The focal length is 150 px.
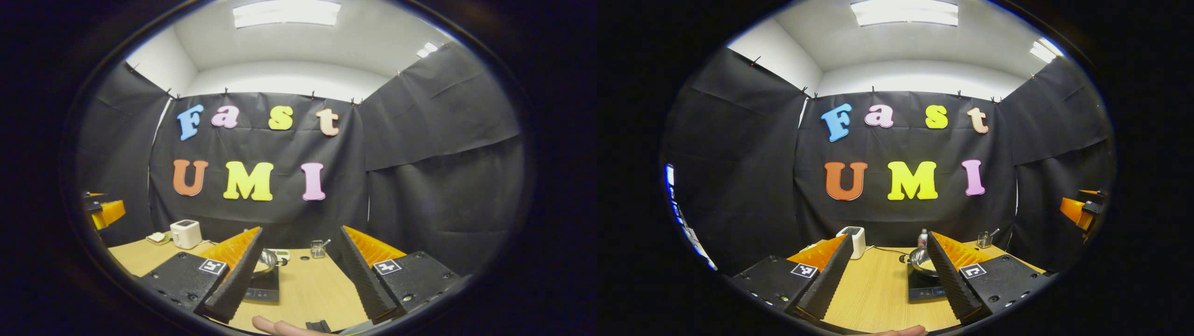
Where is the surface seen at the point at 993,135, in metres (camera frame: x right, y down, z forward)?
(0.818, -0.341, 1.005)

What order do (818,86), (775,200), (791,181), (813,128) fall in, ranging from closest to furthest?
(775,200) → (791,181) → (813,128) → (818,86)

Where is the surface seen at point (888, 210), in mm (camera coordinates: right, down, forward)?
(-40, 292, 945)

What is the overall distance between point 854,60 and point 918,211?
2.395 m

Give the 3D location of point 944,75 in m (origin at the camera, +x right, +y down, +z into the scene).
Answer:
(0.619, -1.338, 1.421)

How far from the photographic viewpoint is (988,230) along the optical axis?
2.801 ft

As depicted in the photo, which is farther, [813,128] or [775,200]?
[813,128]

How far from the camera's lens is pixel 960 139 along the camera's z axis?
41.95 inches

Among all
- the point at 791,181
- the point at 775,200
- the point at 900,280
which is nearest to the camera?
the point at 900,280

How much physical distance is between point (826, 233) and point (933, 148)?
102.4 cm

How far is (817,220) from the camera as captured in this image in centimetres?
88.8

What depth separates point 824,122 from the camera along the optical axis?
3.443 feet

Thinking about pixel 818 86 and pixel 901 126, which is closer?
pixel 901 126

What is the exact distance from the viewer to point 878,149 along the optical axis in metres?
1.028

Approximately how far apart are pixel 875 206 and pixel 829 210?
324 millimetres

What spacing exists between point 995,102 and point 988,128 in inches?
16.23

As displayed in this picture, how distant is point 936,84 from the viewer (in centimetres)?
140.5

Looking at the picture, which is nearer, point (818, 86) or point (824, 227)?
point (824, 227)

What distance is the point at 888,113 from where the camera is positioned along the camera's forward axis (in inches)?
43.44

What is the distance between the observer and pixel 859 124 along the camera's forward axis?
1.060 metres

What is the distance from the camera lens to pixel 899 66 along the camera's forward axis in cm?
153.4

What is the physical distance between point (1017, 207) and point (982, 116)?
0.908 metres

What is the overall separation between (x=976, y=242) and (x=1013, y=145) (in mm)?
908
